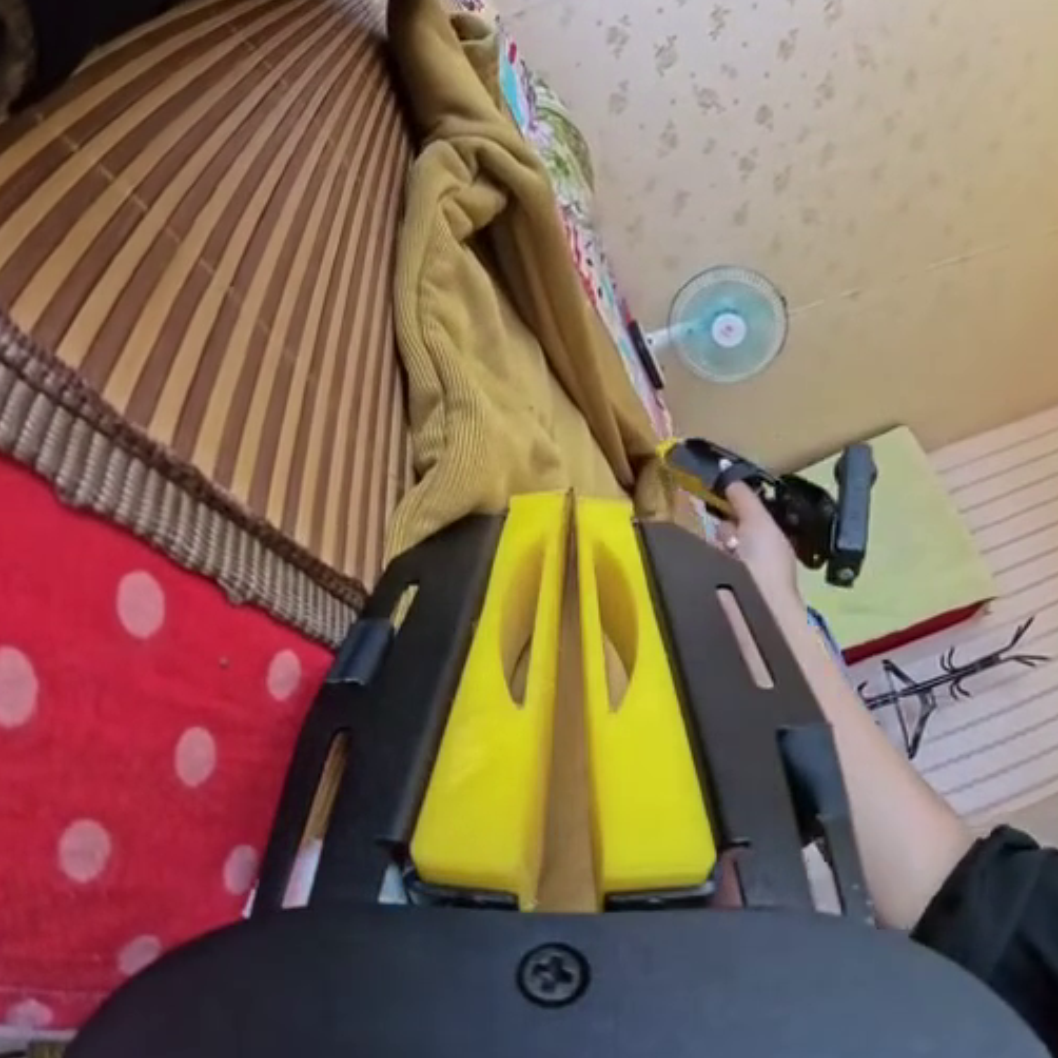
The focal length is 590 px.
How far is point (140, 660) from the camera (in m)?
0.07
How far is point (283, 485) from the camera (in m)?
0.11
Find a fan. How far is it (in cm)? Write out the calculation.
Location: (730, 325)
Endpoints: (675, 297), (778, 351)
Apparent size = √((778 − 675)² + (351 − 297)²) = 116 px
True size ≈ 38.9 cm
Distance = focal length × true size ÷ apparent size = 590 × 38.9 ÷ 116 = 197.9 cm
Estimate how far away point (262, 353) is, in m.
0.11
